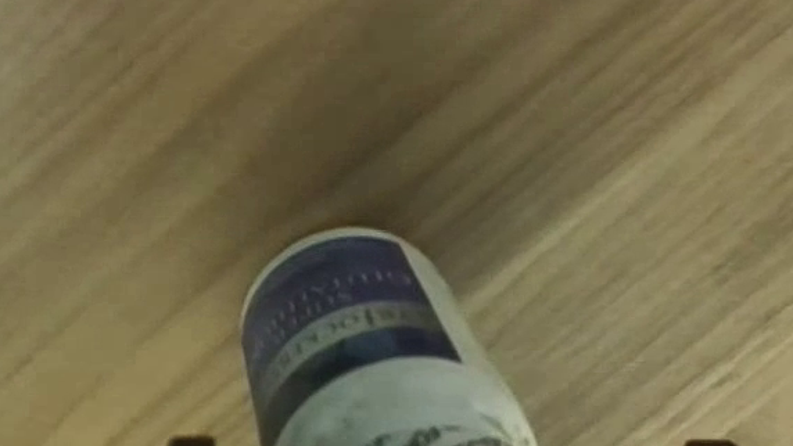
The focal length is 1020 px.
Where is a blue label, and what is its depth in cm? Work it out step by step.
Position in the image: (341, 316)
Opposite edges: (248, 374), (419, 284)
Apparent size = sqrt((419 - 248)^2 + (374 - 284)^2) = 193 px
Real size: about 3.6 cm
Distance from the camera = focal length * real size / apparent size = 1020 * 3.6 / 193 = 19.0 cm
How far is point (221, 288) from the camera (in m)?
0.219
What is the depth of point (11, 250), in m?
0.209
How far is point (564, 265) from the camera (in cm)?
22.5
